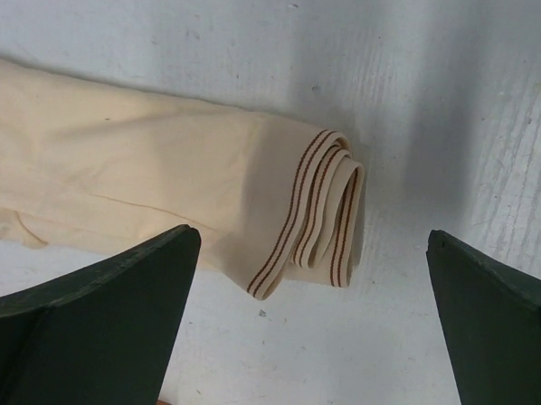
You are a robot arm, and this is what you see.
Lateral shift needed to align the end effector with the cream fabric at column 109, row 163 in inches? No need to be exact.
Left 4 in.
Guess how far the cream fabric at column 109, row 163 is from the lens. Use inches. No need to be exact.
Roughly 8 in.
